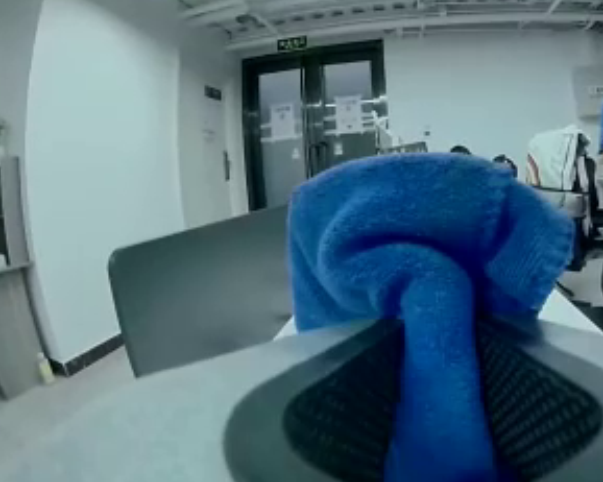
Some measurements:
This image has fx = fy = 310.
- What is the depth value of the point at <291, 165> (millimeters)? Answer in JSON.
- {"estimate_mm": 3952}
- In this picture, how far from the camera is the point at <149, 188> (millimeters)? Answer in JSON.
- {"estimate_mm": 2701}
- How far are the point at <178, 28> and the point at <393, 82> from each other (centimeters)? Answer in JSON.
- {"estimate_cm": 237.5}
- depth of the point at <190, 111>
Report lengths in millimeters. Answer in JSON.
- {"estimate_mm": 3140}
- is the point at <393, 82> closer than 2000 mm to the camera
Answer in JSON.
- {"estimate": false}
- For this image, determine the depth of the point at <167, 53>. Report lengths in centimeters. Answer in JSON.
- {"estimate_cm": 271.1}
